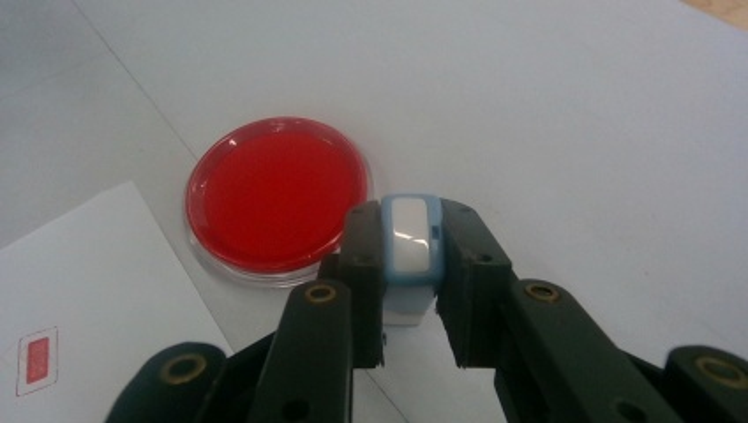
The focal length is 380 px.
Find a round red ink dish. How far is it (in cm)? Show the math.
Location: (279, 180)
Endpoints: (227, 273), (316, 122)
Apparent span = sqrt((316 - 227)**2 + (273 - 122)**2) = 175 px
True span ~ 7.7 cm
Distance = focal length * true span / apparent span = 380 * 7.7 / 175 = 16.7 cm
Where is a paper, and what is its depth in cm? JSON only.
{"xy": [103, 304], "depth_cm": 15.2}
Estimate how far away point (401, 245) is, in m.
0.09
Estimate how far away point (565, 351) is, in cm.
5.5
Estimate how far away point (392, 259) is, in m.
0.09
